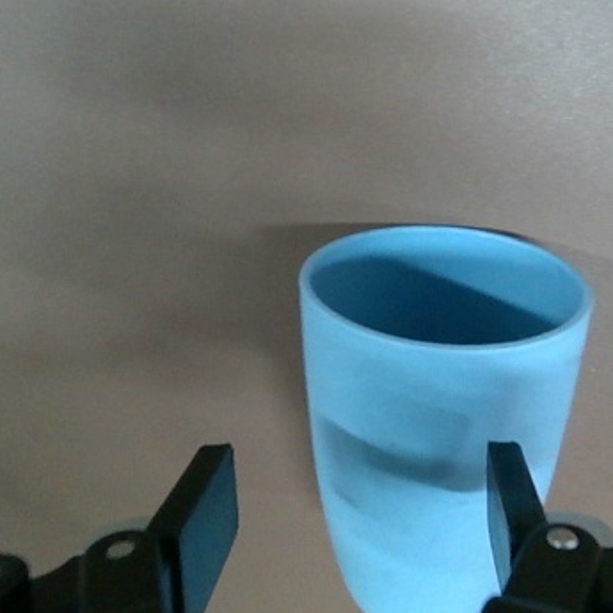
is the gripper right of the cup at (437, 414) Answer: Nope.
